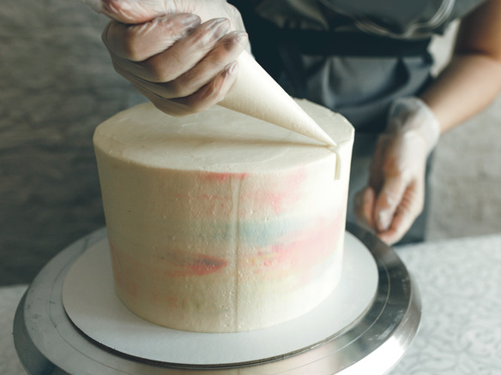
Longest visible extent of the white cake board at (211, 348)?
about 22.5 cm
Check whether the width of the cake at (222, 217) is under 30 cm. Answer yes or no.
yes
How far does the camera sit from the clear latex glove at (399, 169)?
about 72.2 cm
